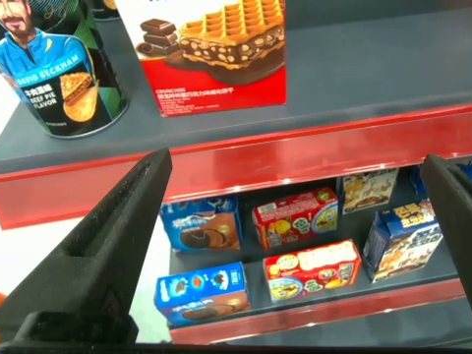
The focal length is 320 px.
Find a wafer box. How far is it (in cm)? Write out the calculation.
Pixel: (207, 42)
Opposite edges: (139, 58), (284, 55)
Size in pixels = sqrt((284 - 139)^2 + (58 - 55)^2) = 145 px
Real size ≈ 9.4 cm
Depth = focal length * real size / size in pixels = 320 * 9.4 / 145 = 20.7 cm
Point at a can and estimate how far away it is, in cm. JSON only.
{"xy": [35, 35], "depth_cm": 18.1}
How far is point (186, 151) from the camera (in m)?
0.22
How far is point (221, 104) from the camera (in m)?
0.24
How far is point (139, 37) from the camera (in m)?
0.19
